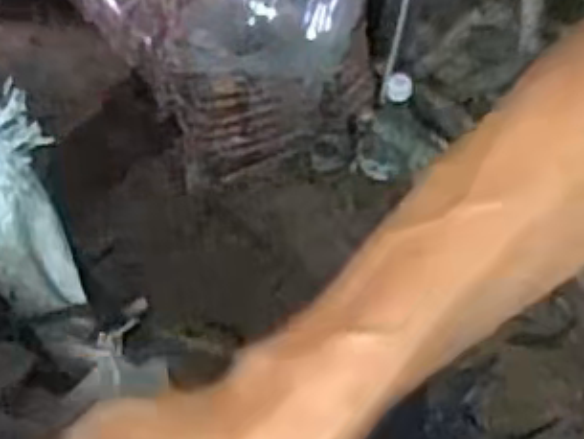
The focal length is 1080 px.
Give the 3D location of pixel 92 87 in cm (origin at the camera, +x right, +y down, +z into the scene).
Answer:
(-34.8, -23.2, 185.3)

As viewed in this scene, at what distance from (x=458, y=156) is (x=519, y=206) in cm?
3.1

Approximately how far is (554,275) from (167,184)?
4.395ft

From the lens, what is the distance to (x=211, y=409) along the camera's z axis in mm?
423

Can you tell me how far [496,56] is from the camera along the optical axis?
1.583 m

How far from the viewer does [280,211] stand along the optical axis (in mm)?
1605

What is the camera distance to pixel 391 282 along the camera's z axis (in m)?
0.422

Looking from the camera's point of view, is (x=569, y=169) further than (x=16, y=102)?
No

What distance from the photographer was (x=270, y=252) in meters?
1.588

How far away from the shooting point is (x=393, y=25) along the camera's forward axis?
5.454ft

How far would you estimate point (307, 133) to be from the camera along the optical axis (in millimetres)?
1613

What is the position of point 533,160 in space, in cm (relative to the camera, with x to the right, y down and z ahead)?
(8.9, -2.2, 41.6)

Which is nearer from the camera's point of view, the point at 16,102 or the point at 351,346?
the point at 351,346

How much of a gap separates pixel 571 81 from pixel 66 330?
528 millimetres

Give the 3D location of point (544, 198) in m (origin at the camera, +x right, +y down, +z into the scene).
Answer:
(0.093, -0.008, 0.414)

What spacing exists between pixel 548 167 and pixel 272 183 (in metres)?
1.201

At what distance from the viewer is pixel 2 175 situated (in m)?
0.801

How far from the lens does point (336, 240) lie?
1603 millimetres

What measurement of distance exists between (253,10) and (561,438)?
2.295ft

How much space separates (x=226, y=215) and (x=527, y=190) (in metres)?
1.184
